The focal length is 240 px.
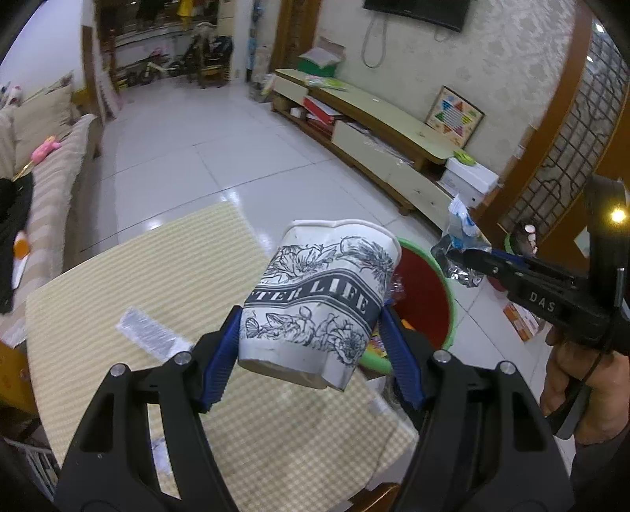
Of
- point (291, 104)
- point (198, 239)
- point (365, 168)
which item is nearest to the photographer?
point (198, 239)

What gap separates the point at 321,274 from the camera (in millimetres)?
100

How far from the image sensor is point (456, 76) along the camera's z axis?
94.8 cm

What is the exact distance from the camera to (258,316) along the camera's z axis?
9.7 cm

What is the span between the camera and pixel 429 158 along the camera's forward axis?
98.5 cm

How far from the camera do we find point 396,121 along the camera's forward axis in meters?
1.15

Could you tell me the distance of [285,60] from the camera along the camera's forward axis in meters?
1.92

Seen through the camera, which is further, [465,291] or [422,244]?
[422,244]

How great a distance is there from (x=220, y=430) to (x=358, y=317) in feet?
0.88

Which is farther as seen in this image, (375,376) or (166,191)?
(166,191)

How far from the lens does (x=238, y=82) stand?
251.4cm

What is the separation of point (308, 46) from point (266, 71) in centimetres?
80.4

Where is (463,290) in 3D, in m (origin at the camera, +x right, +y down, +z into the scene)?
(0.731, 0.212, 1.011)

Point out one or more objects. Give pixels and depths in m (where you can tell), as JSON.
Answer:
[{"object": "white paper cup", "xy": [319, 299], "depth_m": 0.091}, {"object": "yellow checked cloth", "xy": [158, 276], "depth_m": 0.331}, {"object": "clear plastic wrapper", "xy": [150, 335]}]

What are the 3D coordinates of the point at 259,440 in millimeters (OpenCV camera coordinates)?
(-66, 235, 219)

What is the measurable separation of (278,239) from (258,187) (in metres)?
0.37

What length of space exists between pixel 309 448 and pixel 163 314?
0.27m

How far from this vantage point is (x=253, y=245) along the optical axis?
40.6cm
